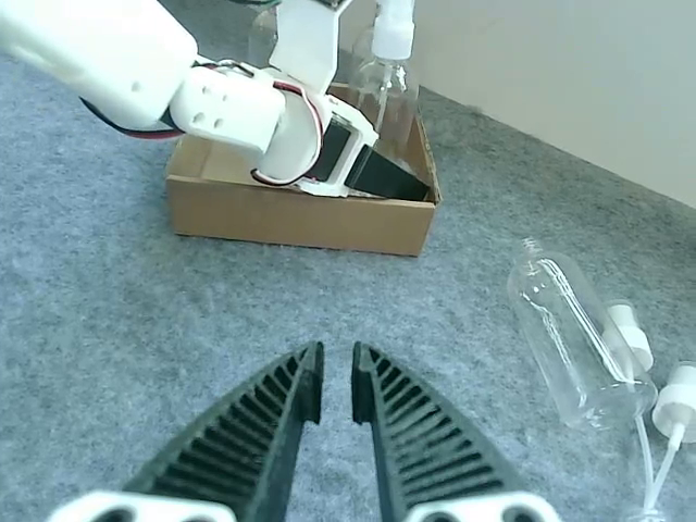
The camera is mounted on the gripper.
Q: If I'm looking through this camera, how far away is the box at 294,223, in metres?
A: 0.285
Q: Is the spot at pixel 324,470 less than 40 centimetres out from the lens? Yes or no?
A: Yes
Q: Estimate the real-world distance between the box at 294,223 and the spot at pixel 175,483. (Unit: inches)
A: 8.4
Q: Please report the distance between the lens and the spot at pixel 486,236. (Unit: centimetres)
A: 33.3
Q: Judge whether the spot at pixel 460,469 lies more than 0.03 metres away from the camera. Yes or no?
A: Yes
